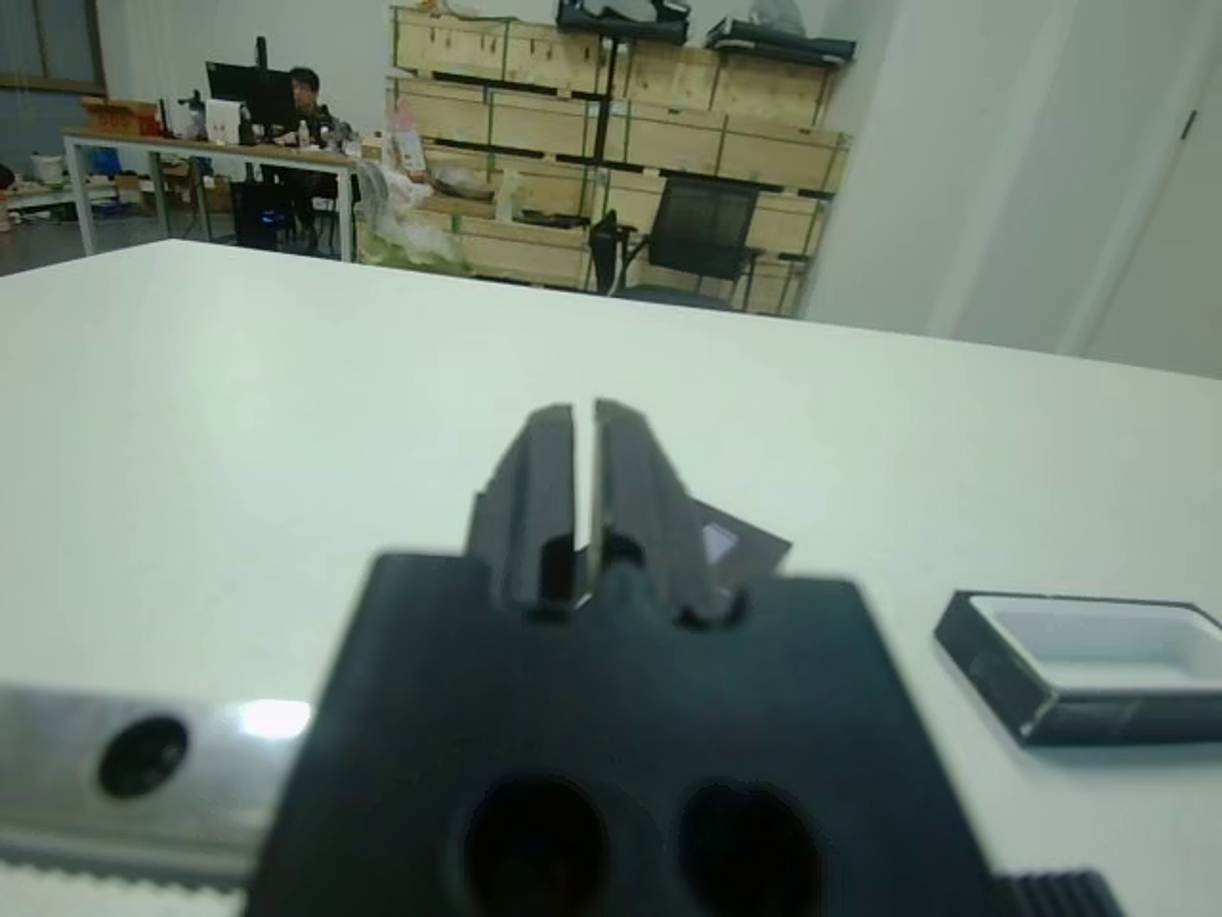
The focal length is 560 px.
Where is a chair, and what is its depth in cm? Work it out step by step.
Pixel: (699, 239)
Opposite edges: (593, 231), (751, 249)
Size in pixels = sqrt((751 - 593)^2 + (249 - 231)^2) = 159 px
Real size ≈ 59.8 cm
Depth = focal length * real size / size in pixels = 560 * 59.8 / 159 = 210.6 cm
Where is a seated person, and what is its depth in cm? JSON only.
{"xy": [302, 96], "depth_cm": 322.7}
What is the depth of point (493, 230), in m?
2.301
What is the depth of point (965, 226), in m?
1.938
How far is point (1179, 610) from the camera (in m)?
0.205
